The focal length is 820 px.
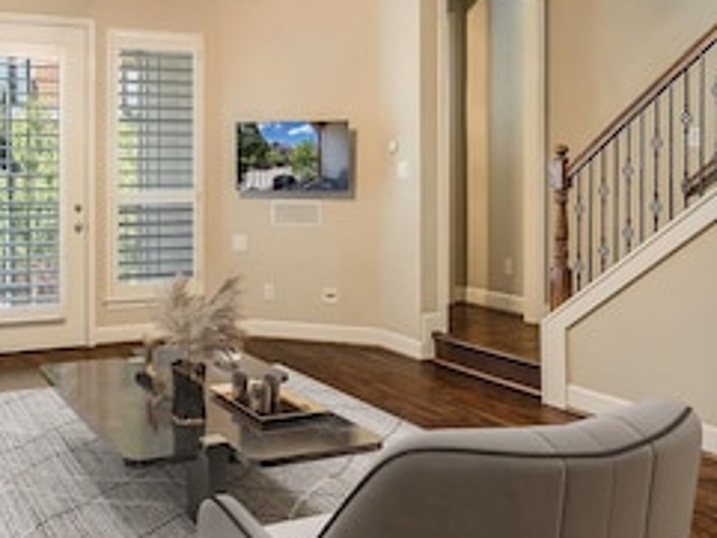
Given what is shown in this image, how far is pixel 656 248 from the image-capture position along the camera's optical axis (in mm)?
4461

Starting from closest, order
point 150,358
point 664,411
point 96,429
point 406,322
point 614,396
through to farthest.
point 664,411
point 96,429
point 150,358
point 614,396
point 406,322

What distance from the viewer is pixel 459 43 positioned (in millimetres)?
7339

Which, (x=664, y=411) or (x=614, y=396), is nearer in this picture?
(x=664, y=411)

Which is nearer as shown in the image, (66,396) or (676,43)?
(66,396)

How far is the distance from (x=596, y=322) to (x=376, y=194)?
2059 millimetres

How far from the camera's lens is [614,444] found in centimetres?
158

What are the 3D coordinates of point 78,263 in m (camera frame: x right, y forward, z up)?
(-2.10, 5.91, 0.04)

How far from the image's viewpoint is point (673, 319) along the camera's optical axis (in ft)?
14.7

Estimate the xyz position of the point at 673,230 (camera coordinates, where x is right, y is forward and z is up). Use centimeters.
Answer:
(146, 437, 22)

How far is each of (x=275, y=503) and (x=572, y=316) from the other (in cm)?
222

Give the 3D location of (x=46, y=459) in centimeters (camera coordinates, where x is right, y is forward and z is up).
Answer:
(-146, 373, -88)

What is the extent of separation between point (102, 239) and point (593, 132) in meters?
3.62

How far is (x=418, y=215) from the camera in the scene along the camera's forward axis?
5989 millimetres

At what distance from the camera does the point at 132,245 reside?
615 centimetres

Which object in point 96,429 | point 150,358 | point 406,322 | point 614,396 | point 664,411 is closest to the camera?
point 664,411

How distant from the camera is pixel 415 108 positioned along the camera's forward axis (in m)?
5.91

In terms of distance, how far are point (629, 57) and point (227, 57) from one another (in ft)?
9.39

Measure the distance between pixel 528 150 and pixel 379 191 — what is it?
123 cm

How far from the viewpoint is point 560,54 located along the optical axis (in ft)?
20.9

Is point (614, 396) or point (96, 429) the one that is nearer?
point (96, 429)

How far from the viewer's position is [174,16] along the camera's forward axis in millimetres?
6067

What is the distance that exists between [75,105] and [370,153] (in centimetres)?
224
